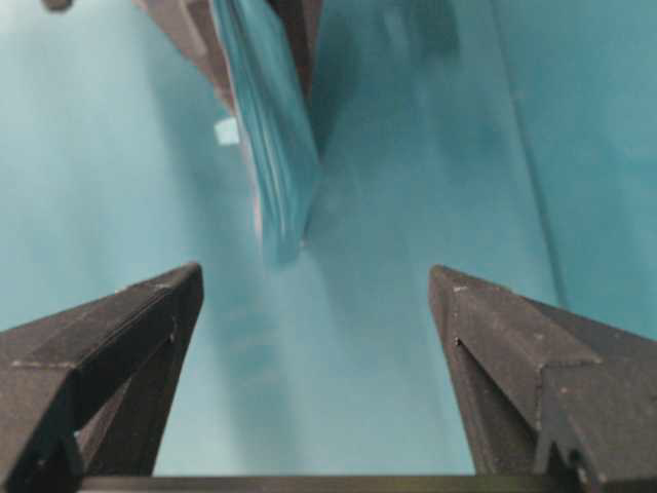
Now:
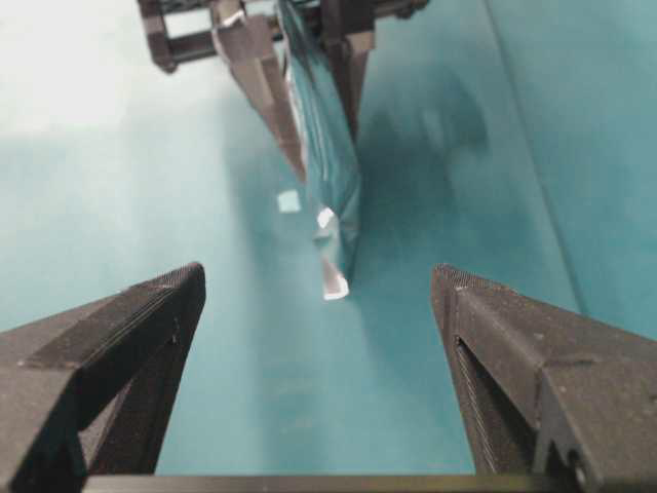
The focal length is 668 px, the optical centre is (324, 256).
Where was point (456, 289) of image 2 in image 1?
on the gripper
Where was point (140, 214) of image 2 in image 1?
[54, 151]
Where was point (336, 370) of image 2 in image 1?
[293, 321]
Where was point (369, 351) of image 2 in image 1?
[327, 300]
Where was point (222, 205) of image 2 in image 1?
[151, 138]
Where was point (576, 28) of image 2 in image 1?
out of view
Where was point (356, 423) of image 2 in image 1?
[317, 375]
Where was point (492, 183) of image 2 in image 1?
[461, 100]
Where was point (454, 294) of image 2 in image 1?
on the gripper
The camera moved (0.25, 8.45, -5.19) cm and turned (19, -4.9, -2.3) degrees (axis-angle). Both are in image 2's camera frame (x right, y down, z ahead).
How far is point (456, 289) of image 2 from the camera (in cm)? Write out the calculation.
Same point in image 1: it moves with the camera, so can't triangulate
Estimated depth ≈ 12.9 cm
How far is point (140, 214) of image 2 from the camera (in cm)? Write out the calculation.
Same point in image 1: (54, 151)
Lens distortion: small
Corrected for the turn = (54, 151) rotated by (-19, 4.9, 2.3) degrees = (118, 365)
Shift in y = 365 − 214 = 151 px
Pixels from centre = 365 − 256 = 109 px
Depth = (focal length × move down − pixels from centre × move ahead) ÷ shift = (668 × 8.45 − 109 × (-5.19)) ÷ 151 = (5644.6 − (-565.71)) ÷ 151 = 6210.31 ÷ 151 = 41.1 cm
